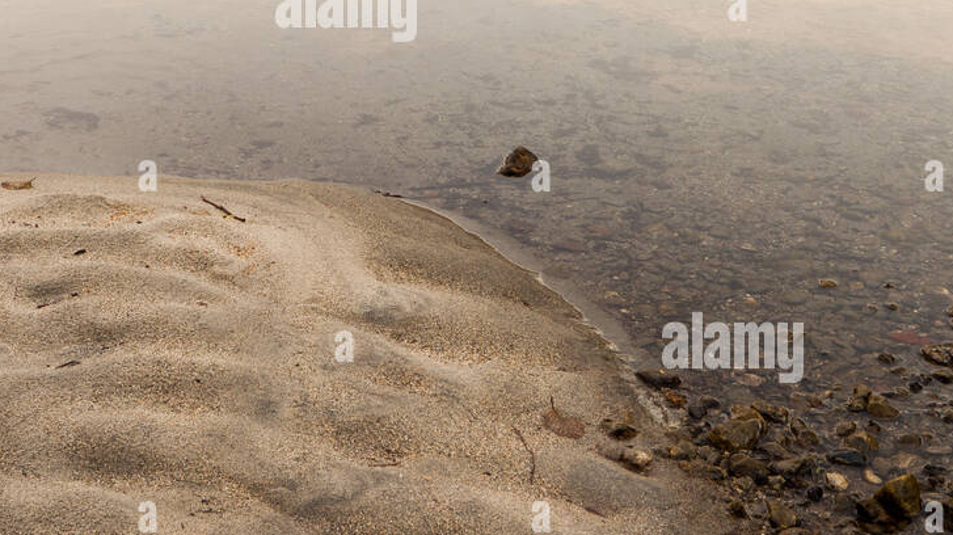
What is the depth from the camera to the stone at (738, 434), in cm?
471.5
